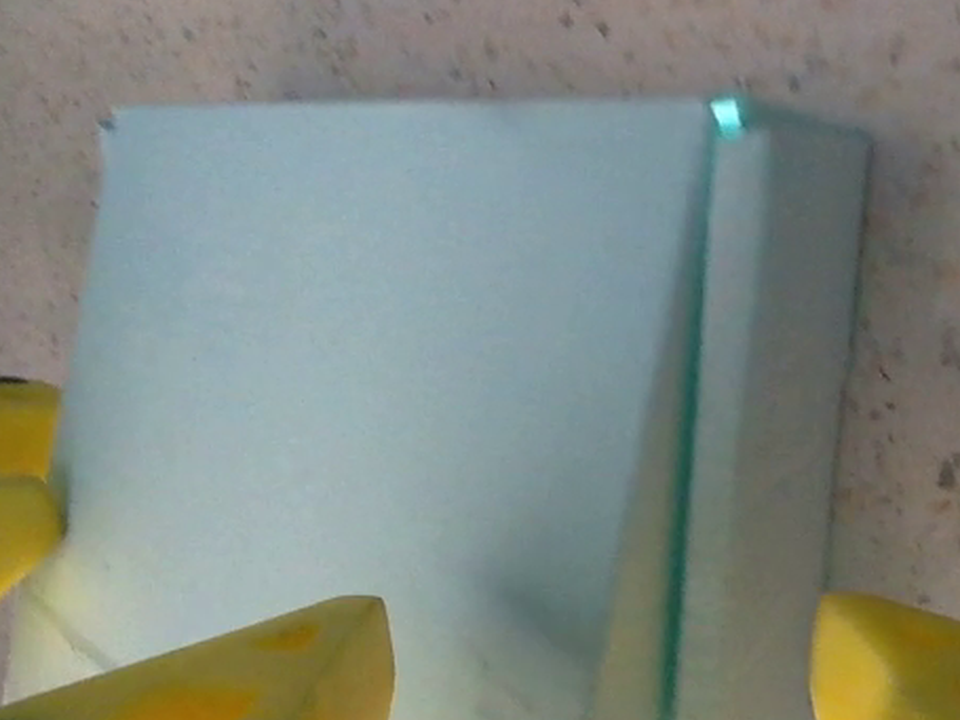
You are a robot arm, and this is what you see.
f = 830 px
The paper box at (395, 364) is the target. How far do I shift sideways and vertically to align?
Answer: 29 mm left and 15 mm up.
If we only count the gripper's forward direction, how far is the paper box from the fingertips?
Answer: About 36 mm.
